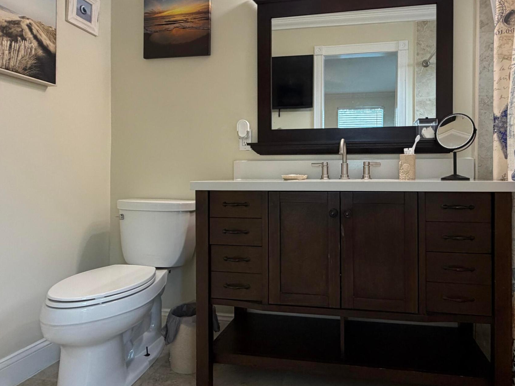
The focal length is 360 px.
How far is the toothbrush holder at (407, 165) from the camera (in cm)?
159.0
